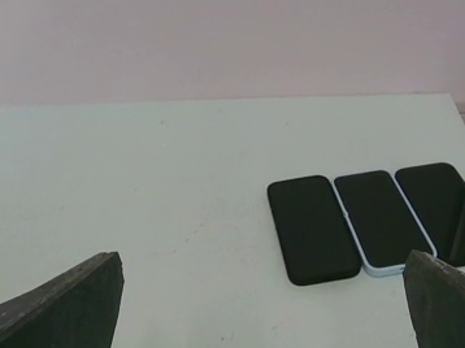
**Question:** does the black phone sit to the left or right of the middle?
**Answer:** Right.

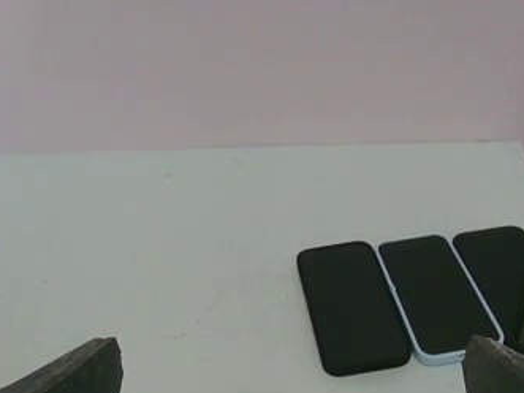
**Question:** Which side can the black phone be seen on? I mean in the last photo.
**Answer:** Right.

